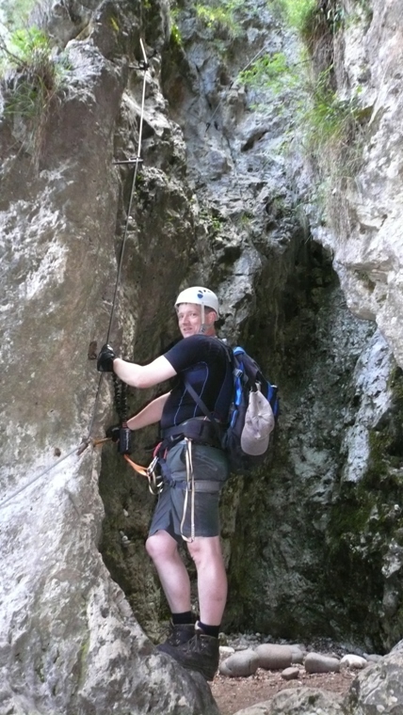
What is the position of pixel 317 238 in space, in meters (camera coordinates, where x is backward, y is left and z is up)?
(-6.88, -1.20, 1.23)

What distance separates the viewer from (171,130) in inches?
249

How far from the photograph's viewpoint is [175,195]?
6.04m

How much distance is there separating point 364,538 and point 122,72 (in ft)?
16.5

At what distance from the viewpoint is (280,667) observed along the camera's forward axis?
572 cm

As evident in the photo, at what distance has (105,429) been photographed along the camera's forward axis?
483 cm

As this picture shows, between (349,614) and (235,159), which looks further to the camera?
(235,159)

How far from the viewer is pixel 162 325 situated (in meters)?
6.14

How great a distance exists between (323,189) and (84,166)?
206 centimetres

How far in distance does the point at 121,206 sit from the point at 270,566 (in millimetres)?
4547

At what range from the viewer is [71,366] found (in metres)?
4.52

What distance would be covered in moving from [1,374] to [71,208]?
124 centimetres

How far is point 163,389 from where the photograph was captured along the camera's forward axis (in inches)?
241

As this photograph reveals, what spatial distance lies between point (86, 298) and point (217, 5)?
6.23 meters

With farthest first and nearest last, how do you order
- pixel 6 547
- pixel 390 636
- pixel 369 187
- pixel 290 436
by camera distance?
pixel 290 436 > pixel 390 636 > pixel 369 187 > pixel 6 547

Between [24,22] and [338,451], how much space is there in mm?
5504

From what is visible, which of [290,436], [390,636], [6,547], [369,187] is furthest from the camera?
[290,436]

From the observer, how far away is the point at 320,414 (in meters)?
8.22

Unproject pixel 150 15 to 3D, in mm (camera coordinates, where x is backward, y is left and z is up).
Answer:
(-6457, 498, 3322)

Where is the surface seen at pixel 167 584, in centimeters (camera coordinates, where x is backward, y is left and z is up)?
(-418, 22, -143)

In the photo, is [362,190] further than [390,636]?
No

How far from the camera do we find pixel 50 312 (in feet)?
14.7

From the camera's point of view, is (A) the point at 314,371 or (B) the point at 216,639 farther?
(A) the point at 314,371
